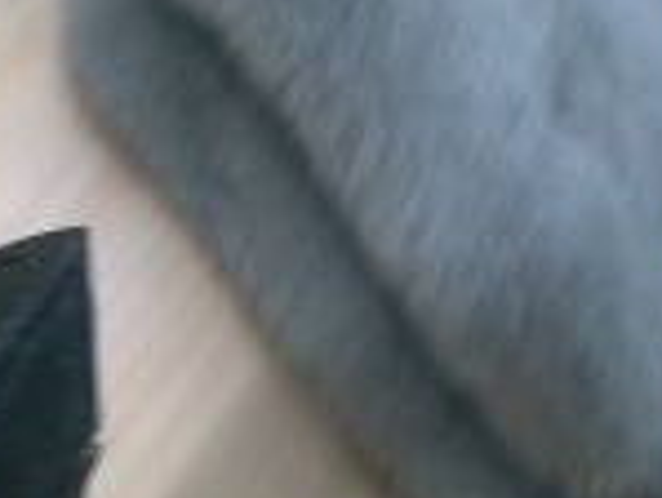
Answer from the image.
Is it the case that the point at (295, 264) lies farther from the camera than the point at (557, 277)? Yes.
the point at (68, 384) vs the point at (148, 375), which is further away point at (148, 375)
Tell me the distance between the point at (295, 264) and the point at (68, 384). (in centimetres) Round it. 10
How far away does the point at (37, 211) sit from the point where this was shot (centimetres)? Round it. 19
